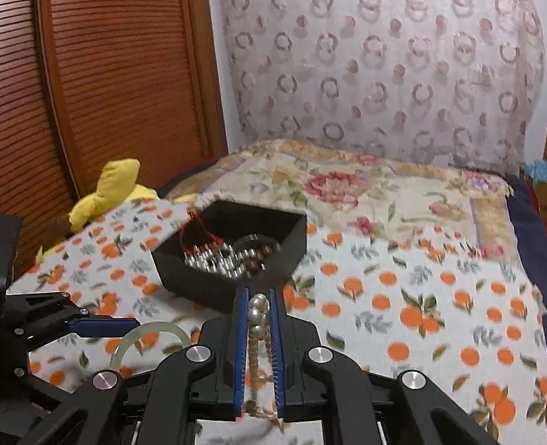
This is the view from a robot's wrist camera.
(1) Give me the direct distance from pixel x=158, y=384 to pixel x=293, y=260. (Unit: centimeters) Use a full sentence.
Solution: The distance from pixel x=158, y=384 to pixel x=293, y=260 is 27.0 centimeters.
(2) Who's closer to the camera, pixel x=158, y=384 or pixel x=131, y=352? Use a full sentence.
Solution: Of pixel x=131, y=352 and pixel x=158, y=384, the one nearer the lens is pixel x=158, y=384.
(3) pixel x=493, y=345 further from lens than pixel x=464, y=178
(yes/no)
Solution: No
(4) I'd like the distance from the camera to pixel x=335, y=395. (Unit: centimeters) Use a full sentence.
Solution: In camera coordinates, pixel x=335, y=395 has a depth of 6.3 centimeters.
